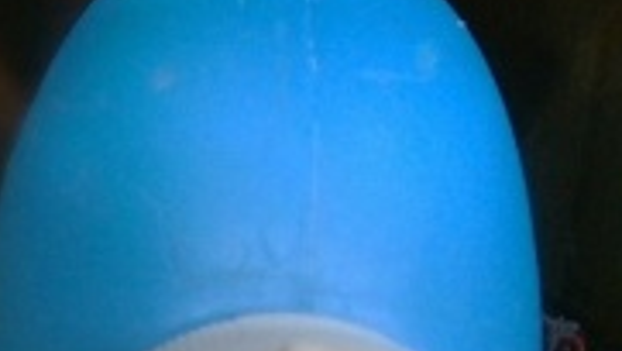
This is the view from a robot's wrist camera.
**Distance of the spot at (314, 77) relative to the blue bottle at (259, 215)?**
1.4 centimeters

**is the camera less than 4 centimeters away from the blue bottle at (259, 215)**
no

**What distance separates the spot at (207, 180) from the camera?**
6.8 centimeters

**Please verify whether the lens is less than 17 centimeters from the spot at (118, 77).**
yes

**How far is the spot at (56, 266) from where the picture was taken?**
6.7 centimeters

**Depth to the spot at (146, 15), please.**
7.3 centimeters

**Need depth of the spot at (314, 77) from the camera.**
7.3 centimeters

